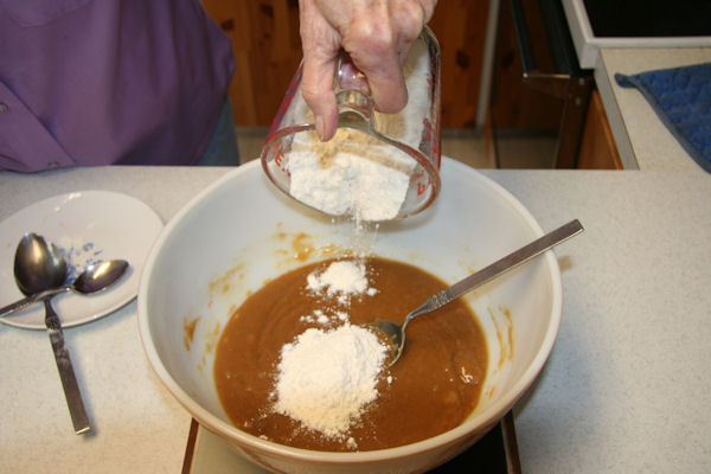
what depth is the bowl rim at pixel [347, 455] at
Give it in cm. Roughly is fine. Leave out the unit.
46

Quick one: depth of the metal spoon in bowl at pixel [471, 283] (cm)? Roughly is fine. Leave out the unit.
59

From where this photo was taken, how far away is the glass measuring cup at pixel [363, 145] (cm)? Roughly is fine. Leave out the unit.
57

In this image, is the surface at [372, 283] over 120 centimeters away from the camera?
no

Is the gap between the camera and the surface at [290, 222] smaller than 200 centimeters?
yes

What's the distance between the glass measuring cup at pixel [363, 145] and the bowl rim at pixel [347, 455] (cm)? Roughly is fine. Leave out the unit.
21

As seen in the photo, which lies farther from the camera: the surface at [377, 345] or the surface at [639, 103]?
surface at [639, 103]

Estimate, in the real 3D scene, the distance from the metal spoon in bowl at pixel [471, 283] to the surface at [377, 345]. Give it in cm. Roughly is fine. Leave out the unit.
8

